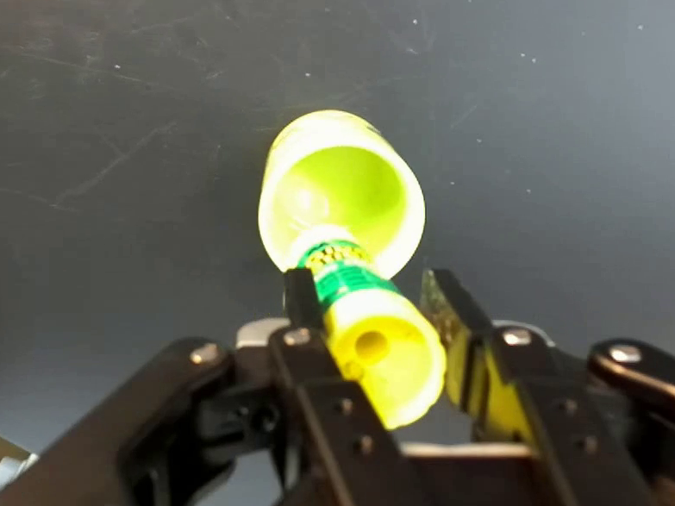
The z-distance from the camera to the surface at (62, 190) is 40.9 cm.
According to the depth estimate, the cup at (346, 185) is 38.9 cm from the camera.
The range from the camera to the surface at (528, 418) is 10.2 cm.
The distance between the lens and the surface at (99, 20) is 37.1 cm.
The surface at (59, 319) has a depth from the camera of 44.7 cm.
